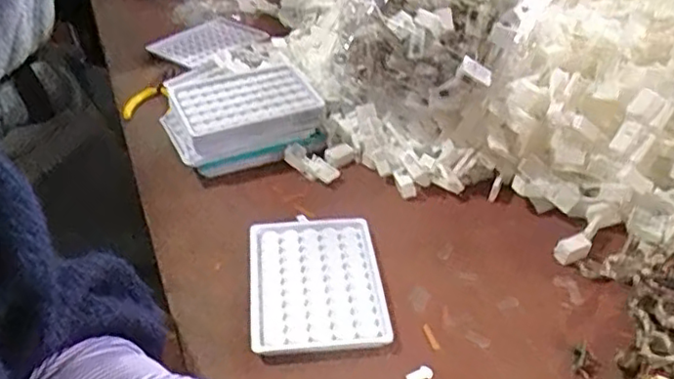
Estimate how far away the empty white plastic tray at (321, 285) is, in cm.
48.4
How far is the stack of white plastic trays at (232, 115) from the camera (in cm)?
63.4
